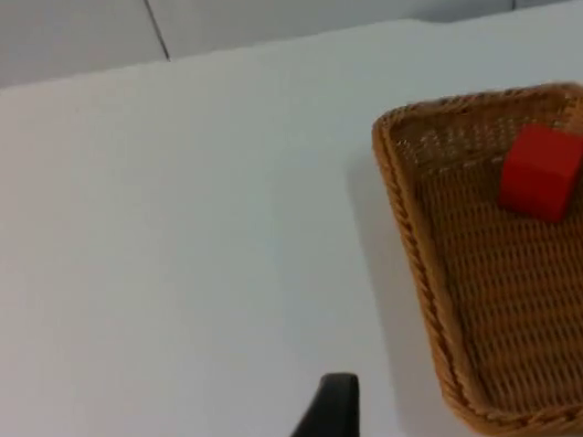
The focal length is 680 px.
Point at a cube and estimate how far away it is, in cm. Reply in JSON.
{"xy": [543, 160], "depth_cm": 48.6}
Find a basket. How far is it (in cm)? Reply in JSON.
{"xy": [565, 326], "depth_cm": 44.9}
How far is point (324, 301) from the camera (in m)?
0.50
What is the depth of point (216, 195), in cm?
58.5
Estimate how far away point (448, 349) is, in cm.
39.2
